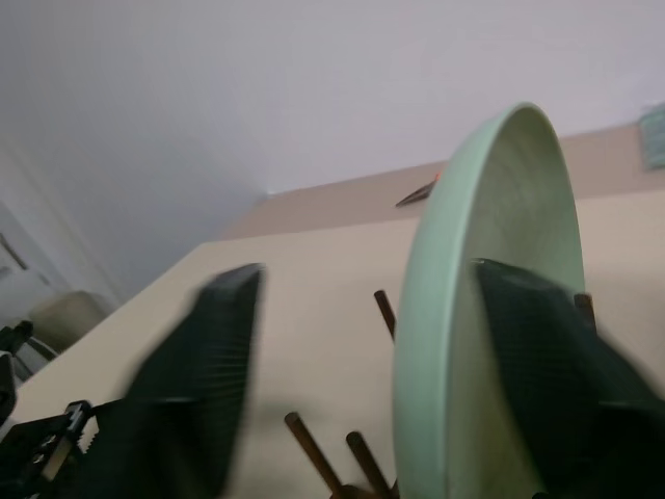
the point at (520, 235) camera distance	18.0 centimetres
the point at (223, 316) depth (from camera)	7.6 centimetres
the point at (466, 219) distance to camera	9.5 centimetres
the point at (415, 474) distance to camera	8.6 centimetres
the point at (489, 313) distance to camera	8.7 centimetres
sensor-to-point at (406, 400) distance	8.8 centimetres
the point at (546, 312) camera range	7.4 centimetres
